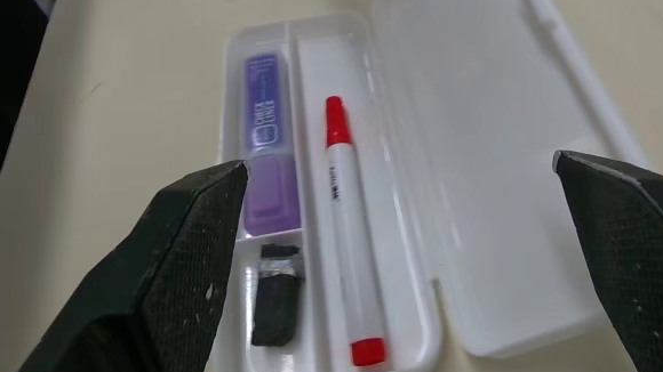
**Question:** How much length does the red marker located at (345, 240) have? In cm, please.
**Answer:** About 12.9 centimeters, I think.

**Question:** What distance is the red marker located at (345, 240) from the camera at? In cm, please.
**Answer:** The red marker located at (345, 240) sits about 20.0 centimeters away.

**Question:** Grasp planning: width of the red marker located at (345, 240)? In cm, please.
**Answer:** I'd estimate 1.4 centimeters.

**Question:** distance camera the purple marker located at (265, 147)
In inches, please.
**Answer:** That's 8.7 inches.

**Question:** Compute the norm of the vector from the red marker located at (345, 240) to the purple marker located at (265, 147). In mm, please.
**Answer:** That's roughly 61 millimeters.

